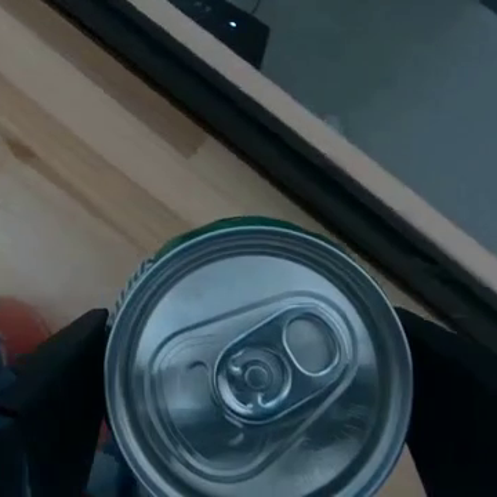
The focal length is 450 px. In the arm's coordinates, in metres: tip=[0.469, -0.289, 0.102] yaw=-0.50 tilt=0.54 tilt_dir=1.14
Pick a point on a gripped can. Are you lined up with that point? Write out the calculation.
Gripped can: at (261, 367)
Going straight down, the gripper lands at: (238, 325)
Gap right in the picture ≈ 0.003 m
Gap up in the picture ≈ -0.008 m
Picture right, in the arm's axes = (cos(yaw), sin(yaw)) = (cos(-0.50), sin(-0.50)) = (0.878, -0.479)
Picture up, in the arm's axes = (-sin(yaw), cos(yaw)) = (0.479, 0.878)
Move = gap right * picture right + gap up * picture up = 0.003 * (0.878, -0.479) + (-0.008) * (0.479, 0.878) = (-0.001, -0.008) m
Goal = tip + move = (0.469, -0.289) + (-0.001, -0.008) = (0.468, -0.297) m
Distance to move = sqrt((-0.001)^2 + (-0.008)^2) = 0.008 m
Lined up (within 0.02 m)? 0.008 < 0.02, so yes
